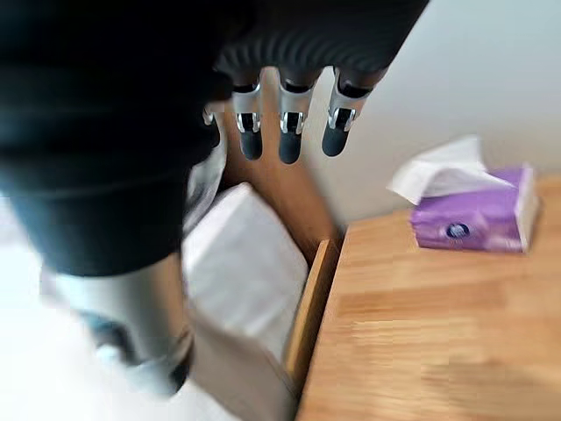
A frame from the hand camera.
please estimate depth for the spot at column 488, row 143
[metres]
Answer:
0.454 m
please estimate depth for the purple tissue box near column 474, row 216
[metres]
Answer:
0.376 m
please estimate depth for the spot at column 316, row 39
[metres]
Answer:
0.061 m
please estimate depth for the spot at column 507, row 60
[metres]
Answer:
0.385 m
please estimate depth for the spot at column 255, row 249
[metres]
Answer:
0.488 m
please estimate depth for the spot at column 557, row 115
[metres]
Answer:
0.400 m
